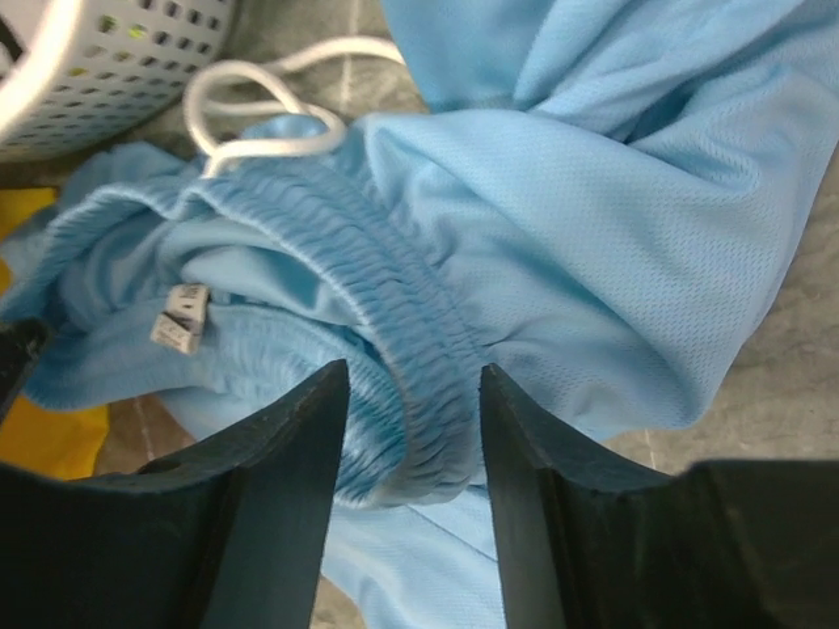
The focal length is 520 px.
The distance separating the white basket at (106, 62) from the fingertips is 0.157 meters.
